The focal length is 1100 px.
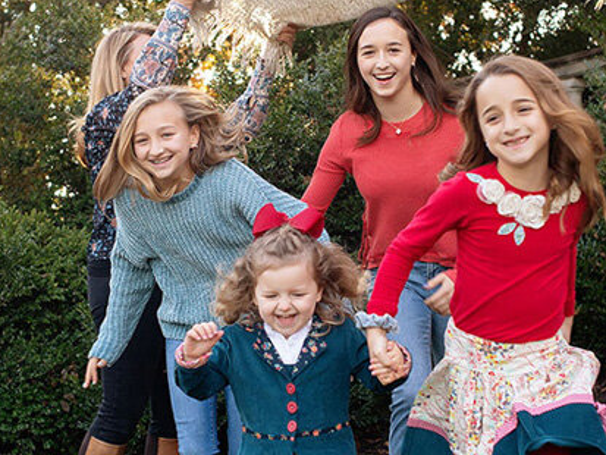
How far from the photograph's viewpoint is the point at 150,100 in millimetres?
4000

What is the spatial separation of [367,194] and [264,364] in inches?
41.4

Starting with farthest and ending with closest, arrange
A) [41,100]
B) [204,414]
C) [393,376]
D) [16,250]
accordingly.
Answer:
[41,100] → [16,250] → [204,414] → [393,376]

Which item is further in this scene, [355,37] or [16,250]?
[16,250]

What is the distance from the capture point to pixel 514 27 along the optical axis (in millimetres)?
12950

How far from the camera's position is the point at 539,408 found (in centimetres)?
326

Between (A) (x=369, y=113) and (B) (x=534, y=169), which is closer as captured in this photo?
(B) (x=534, y=169)

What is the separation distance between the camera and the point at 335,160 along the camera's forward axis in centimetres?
442

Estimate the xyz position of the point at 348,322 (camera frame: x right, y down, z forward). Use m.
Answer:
(0.15, 0.31, 3.59)

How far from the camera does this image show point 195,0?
182 inches

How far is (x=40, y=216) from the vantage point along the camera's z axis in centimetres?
724

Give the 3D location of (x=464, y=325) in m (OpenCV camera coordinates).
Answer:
(0.51, 0.31, 3.55)

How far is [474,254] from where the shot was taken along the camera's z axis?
3.53m

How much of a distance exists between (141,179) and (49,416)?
9.65 feet

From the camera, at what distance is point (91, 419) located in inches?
257

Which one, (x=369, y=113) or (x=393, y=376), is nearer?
(x=393, y=376)

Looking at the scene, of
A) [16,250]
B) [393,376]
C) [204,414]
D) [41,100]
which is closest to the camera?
[393,376]

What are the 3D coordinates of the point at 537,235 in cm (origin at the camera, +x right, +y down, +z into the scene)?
(72, 3, 347)

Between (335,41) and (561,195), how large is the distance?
18.5 ft

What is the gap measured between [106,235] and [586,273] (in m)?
3.79

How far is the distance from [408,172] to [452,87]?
438 mm

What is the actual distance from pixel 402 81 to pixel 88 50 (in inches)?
214

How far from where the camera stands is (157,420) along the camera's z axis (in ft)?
15.9
